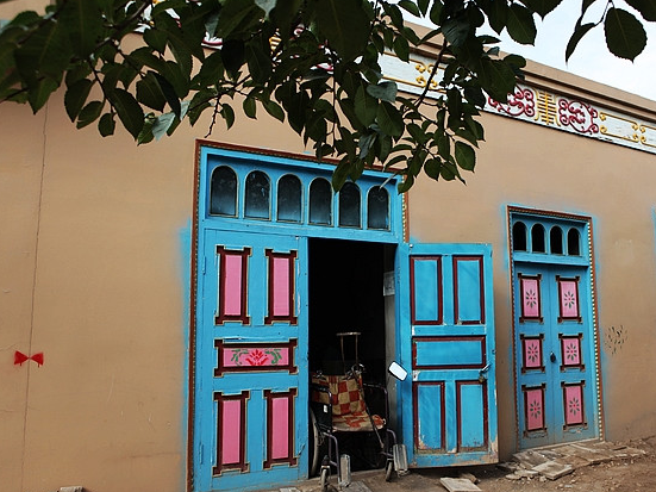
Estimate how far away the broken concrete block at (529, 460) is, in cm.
539.8
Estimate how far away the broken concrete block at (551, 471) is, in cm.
514.8
